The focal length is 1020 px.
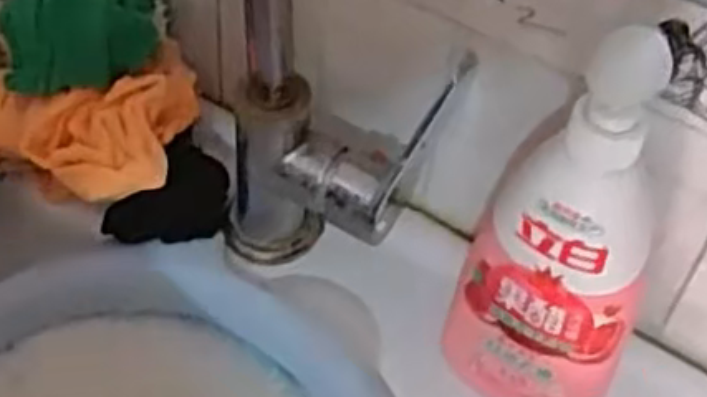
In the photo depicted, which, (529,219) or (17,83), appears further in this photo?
(17,83)

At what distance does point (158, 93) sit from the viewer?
21.71 inches

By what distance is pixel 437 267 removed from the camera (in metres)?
0.575

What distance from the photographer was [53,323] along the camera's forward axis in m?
0.559

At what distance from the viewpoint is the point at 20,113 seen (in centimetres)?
55.9

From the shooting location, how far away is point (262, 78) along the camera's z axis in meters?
0.491

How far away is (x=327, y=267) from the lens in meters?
0.580

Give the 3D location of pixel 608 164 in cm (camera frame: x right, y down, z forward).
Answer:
(10.0, -1.4, 40.4)

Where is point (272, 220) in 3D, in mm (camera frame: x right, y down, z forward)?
(-45, 12, 564)

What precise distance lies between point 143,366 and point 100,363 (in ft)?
0.076

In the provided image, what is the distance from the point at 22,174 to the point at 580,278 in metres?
0.340

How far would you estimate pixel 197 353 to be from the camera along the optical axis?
558 millimetres

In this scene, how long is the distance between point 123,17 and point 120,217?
0.374 ft

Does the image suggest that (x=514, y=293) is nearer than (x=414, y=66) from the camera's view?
Yes

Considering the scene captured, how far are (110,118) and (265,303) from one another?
133mm

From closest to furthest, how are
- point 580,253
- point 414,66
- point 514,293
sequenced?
1. point 580,253
2. point 514,293
3. point 414,66

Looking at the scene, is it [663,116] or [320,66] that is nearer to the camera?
[663,116]

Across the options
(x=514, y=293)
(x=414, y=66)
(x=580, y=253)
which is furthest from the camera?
(x=414, y=66)

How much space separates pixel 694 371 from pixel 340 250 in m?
0.203

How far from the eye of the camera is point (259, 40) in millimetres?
474

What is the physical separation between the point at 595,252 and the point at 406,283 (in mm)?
160

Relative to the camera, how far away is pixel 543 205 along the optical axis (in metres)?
0.426

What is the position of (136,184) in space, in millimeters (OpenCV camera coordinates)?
(-117, -8, 545)
